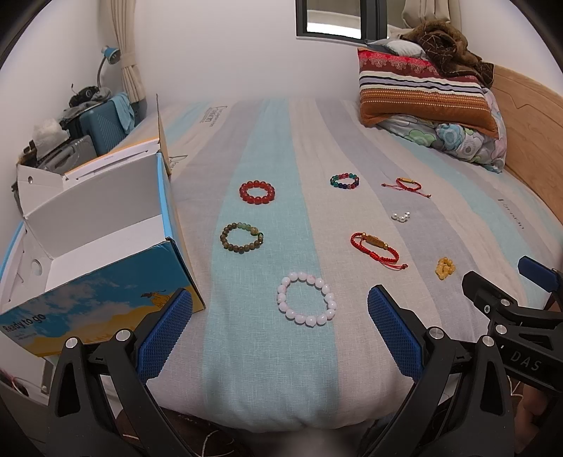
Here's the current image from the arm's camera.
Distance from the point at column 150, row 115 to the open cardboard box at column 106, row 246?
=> 1.138 meters
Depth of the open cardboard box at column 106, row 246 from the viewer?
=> 0.300 meters
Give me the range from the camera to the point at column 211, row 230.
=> 0.332 meters
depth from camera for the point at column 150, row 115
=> 1.016 meters
